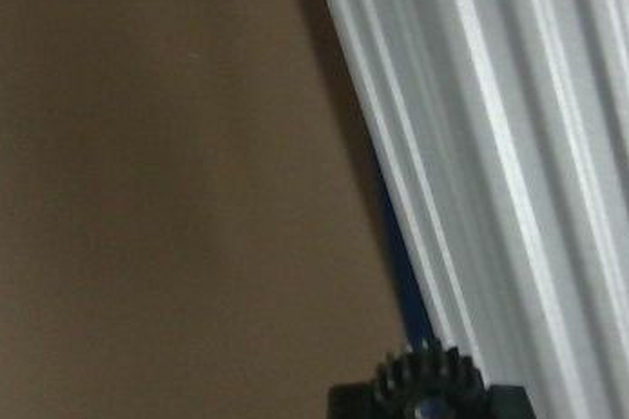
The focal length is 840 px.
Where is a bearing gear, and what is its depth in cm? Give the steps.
Pixel: (428, 389)
Endpoints: (375, 410), (487, 407)
Size in the image = √((487 − 375)² + (410 − 407)²) = 112 px
True size ≈ 1.9 cm
Distance from the camera = focal length × true size / size in the image = 840 × 1.9 / 112 = 14.2 cm
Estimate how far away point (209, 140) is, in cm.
23.3
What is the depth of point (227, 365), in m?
0.25
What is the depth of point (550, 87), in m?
0.23
